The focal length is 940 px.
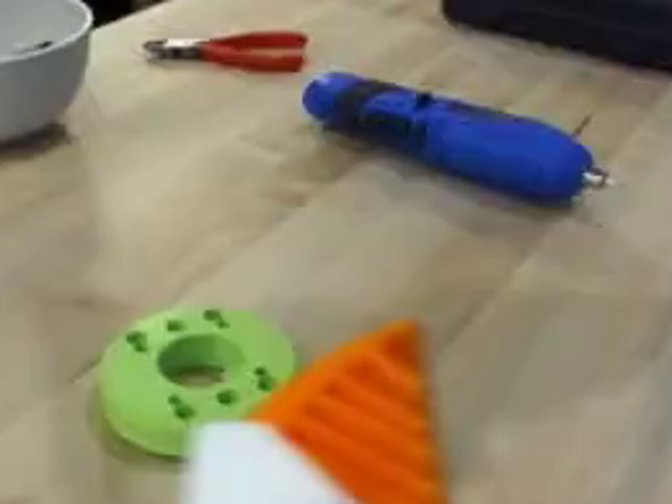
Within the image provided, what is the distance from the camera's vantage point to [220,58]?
771 mm

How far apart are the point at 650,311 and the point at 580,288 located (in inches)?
1.52

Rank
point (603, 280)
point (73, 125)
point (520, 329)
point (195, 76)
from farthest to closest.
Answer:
point (195, 76) > point (73, 125) > point (603, 280) > point (520, 329)

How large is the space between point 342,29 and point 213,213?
0.34 m

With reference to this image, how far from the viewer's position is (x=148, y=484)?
0.38 metres

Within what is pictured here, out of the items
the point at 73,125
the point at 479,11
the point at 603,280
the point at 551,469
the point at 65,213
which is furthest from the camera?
the point at 479,11

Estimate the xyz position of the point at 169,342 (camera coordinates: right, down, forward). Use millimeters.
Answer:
(-76, 41, 427)

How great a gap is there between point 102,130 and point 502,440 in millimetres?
386

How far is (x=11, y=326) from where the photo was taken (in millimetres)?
469

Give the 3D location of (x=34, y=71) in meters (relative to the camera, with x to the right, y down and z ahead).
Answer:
(-0.184, -0.110, 0.584)

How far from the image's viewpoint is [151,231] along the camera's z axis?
1.804ft

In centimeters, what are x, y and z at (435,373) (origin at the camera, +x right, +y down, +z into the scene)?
(4.8, 5.8, 44.5)

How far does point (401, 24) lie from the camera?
87.1 centimetres

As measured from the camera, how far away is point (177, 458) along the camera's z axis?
1.289 feet

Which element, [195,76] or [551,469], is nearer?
[551,469]

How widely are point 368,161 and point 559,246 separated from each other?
14.9cm

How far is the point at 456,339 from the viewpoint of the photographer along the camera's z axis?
0.47 metres

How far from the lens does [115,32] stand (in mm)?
833

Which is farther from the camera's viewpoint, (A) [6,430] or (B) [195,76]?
(B) [195,76]

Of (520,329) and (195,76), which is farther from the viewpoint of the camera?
(195,76)

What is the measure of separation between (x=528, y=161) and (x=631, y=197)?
82 mm

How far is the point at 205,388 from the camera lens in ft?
1.31

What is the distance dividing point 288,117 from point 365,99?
76 millimetres
